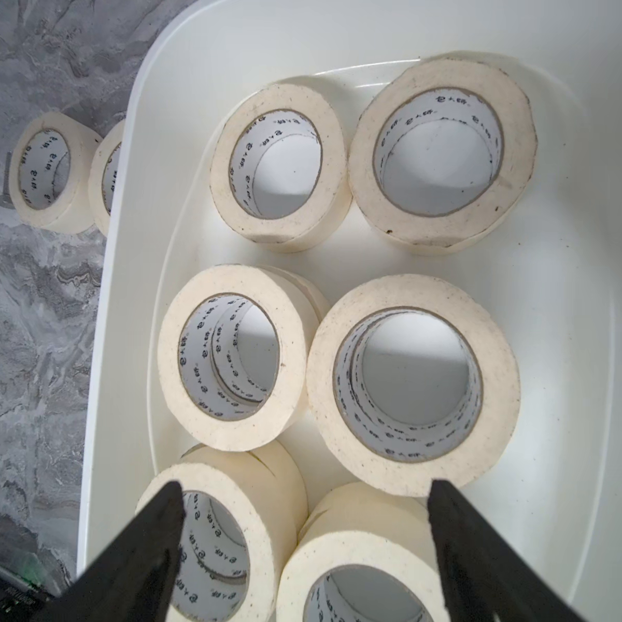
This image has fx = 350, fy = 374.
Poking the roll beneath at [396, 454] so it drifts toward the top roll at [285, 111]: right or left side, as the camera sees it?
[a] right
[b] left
[a]
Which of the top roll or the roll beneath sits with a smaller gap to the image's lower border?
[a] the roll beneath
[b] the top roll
[a]
